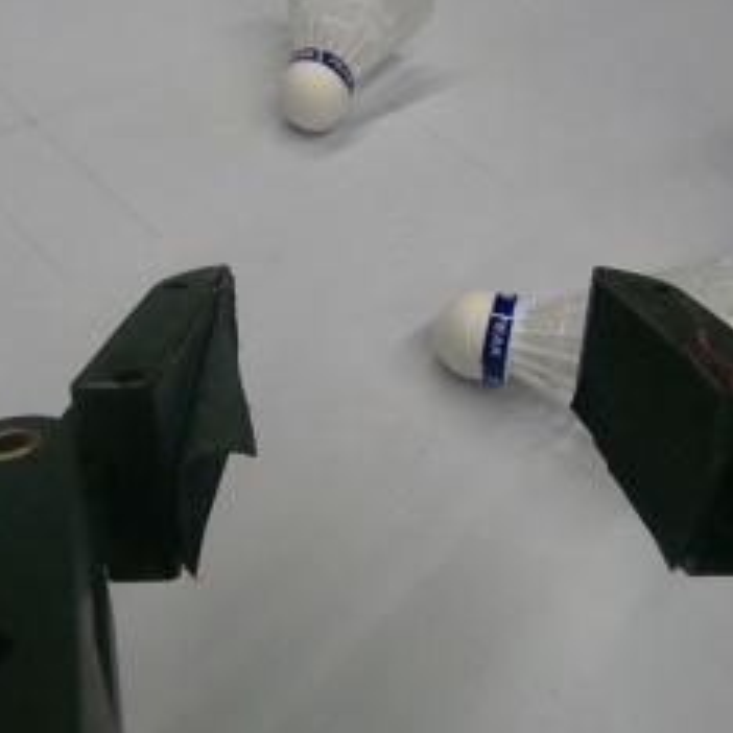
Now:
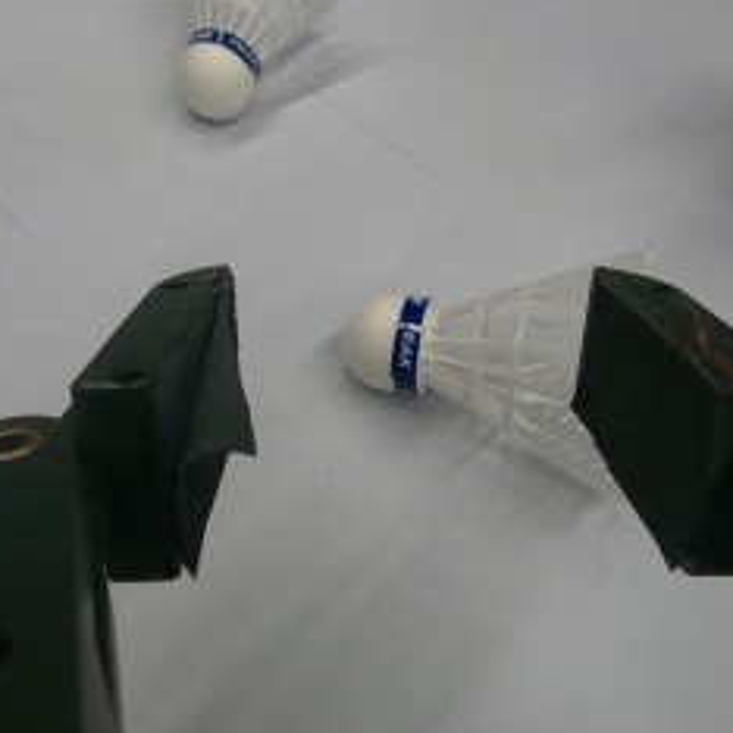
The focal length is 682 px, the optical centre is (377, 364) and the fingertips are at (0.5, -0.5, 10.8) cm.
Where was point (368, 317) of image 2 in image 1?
[461, 309]
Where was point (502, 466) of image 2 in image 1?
[577, 453]
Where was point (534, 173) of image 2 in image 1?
[603, 188]
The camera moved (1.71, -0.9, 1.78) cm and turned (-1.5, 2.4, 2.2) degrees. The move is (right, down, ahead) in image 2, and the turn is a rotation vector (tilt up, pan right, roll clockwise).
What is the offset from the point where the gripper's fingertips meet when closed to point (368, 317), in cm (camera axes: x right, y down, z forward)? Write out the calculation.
Match in image 1: (461, 309)
Lens distortion: small
Corrected for the turn = (461, 309) rotated by (1.5, -2.4, -2.2) degrees = (430, 289)
Parallax in x = 430 - 368 = 62 px
Pixels from centre = 430 - 377 = 53 px
Depth = (focal length * move right - pixels from centre * move ahead) / parallax = (682 * 1.71 - 53 * 1.78) / 62 = (1166.22 - 94.34) / 62 = 1071.88 / 62 = 17.3 cm
Right of the camera = (x - centre x) * depth / focal length = (368 - 377) * 17.3 / 682 = -0.2 cm
Down from the camera = (y - centre y) * depth / focal length = (317 - 364) * 17.3 / 682 = -1.2 cm
From the fingertips = (right, down, depth) - fingertips = (-0.2, -1.2, 17.3) - (0.5, -0.5, 10.8) = (-0.7, -0.7, 6.5) cm
Between the fingers? no
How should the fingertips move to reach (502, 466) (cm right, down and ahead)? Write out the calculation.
Match in image 1: (577, 453)
Lens distortion: small
Corrected for the turn = (577, 453) rotated by (1.5, -2.4, -2.2) degrees = (549, 427)
Parallax in x = 549 - 502 = 47 px
Pixels from centre = 549 - 377 = 172 px
Depth = (focal length * move right - pixels from centre * move ahead) / parallax = (682 * 1.71 - 172 * 1.78) / 47 = (1166.22 - 306.16) / 47 = 860.06 / 47 = 18.3 cm
Right of the camera = (x - centre x) * depth / focal length = (502 - 377) * 18.3 / 682 = 3.4 cm
Down from the camera = (y - centre y) * depth / focal length = (466 - 364) * 18.3 / 682 = 2.7 cm
From the fingertips = (right, down, depth) - fingertips = (3.4, 2.7, 18.3) - (0.5, -0.5, 10.8) = (2.9, 3.2, 7.5) cm
Between the fingers? no
